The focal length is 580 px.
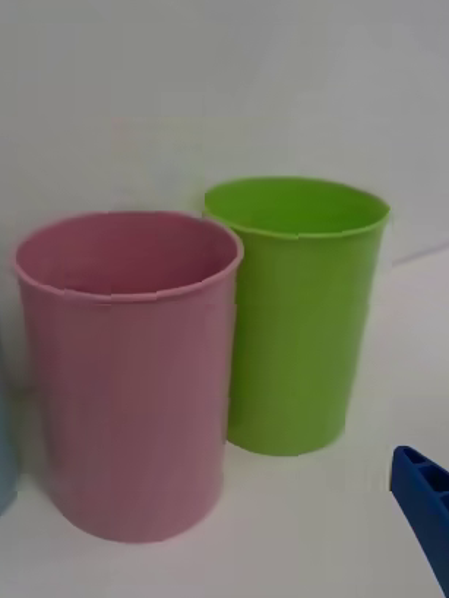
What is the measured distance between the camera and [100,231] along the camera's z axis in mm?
474

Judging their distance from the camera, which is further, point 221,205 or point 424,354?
point 424,354

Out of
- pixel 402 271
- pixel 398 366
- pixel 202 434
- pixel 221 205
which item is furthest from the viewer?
pixel 402 271

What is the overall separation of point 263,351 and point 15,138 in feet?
0.960

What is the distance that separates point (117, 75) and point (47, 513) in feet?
1.316

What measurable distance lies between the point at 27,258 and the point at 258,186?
253 mm

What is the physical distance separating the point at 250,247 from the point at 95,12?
0.261 m

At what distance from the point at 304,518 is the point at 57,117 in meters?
0.414

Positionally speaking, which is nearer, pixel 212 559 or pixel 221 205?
pixel 212 559

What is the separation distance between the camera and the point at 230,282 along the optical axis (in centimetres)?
38.9

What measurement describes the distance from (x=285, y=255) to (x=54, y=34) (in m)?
0.281

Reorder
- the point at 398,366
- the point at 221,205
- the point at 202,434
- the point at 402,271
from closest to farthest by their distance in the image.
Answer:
the point at 202,434
the point at 221,205
the point at 398,366
the point at 402,271

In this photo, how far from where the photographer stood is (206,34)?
0.577 meters

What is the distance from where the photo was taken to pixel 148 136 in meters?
0.583

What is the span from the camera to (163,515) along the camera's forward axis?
0.437m

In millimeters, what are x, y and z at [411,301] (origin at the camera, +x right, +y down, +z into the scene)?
(260, 4, 823)

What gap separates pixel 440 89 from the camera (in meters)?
0.824

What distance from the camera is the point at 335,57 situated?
0.686 metres

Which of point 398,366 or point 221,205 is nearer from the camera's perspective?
point 221,205

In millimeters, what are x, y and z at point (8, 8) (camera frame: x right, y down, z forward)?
(-179, -242, 464)

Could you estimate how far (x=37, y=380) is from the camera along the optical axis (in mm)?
410

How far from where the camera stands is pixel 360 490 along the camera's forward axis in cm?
50.5

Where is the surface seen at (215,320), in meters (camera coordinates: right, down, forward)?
(-0.006, 0.015, 0.388)
